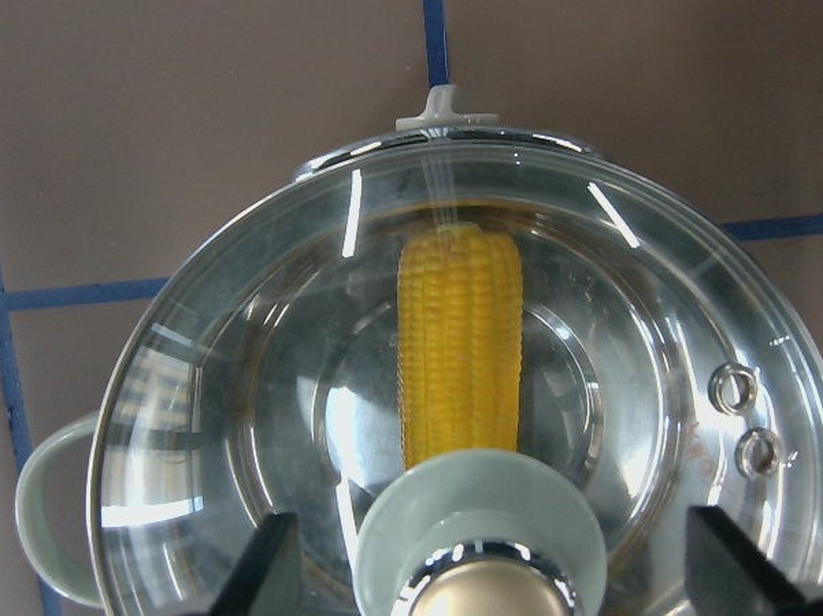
aligned with the corn located at (459, 274) within 0.024 m? Write 1 for yes and 0 for no.
0
Tell me whether the jaws would still fall short of the corn located at (459, 274) once pushed 0.18 m along their axis. Write 1 for yes and 0 for no.
0
